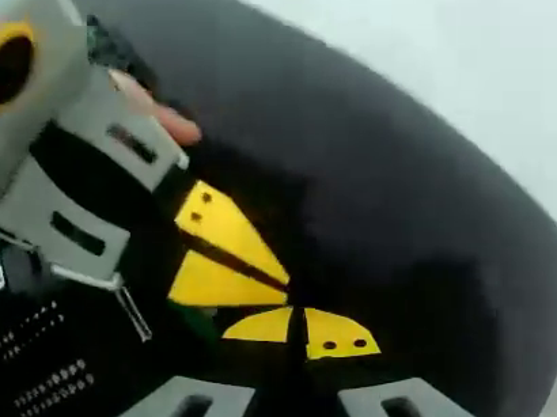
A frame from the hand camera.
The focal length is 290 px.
Operator: Need depth of pixel (381, 192) from the camera. Use centimetres. A rough figure will do. Write numbers in words.
Robot: Twenty centimetres
Operator: What is the distance between pixel (476, 364) and pixel (307, 173), measured point to point (centimetres)? A rough figure will do. Write numbers in words.
Robot: Eighteen centimetres
Operator: How far away does pixel (277, 76) sit from the point where this was shot (centimetres)? A rough figure will do. Write numbers in words.
Robot: Twenty-eight centimetres
Operator: How much distance separates the camera from pixel (204, 41) (centimetres)? A rough figure will do. Write numbers in words.
Robot: Thirty-two centimetres
Operator: Is pixel (220, 135) nearer the camera than pixel (476, 364), or is it the reverse?
Robot: Pixel (476, 364)
Operator: Pixel (307, 173) is how far from the camera (centimetres)? A rough figure will do. Write numbers in words.
Robot: Twenty centimetres
